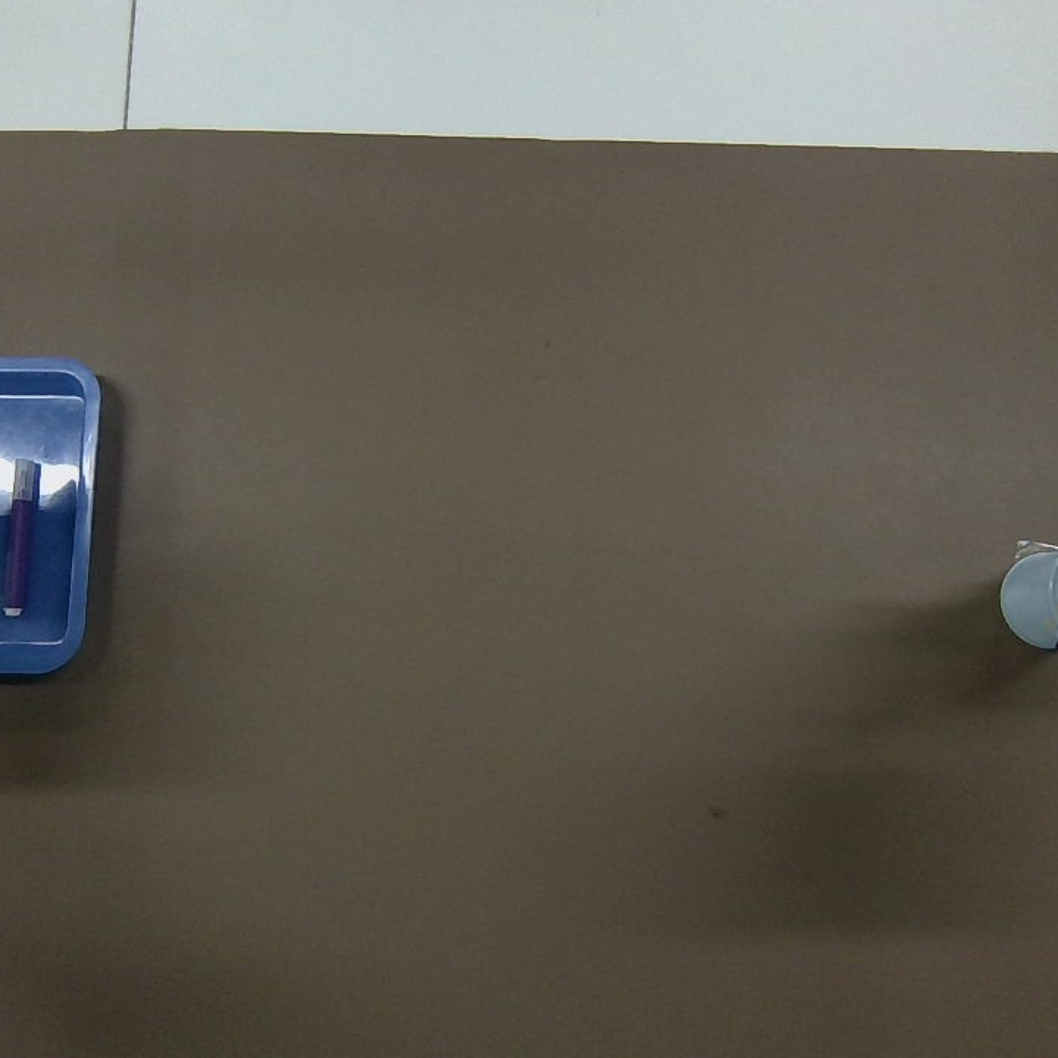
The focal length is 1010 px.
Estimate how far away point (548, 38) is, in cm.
94.8
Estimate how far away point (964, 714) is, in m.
0.86
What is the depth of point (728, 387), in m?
0.90
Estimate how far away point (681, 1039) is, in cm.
82.2
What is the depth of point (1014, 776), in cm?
85.7
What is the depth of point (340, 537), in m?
0.88
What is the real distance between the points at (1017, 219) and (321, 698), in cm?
76.4
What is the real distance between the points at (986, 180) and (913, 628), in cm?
42.4
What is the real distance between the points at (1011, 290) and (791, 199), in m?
0.22
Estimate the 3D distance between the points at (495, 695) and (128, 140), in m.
0.61
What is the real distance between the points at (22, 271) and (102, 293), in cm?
7.8
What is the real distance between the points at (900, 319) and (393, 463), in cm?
47.9
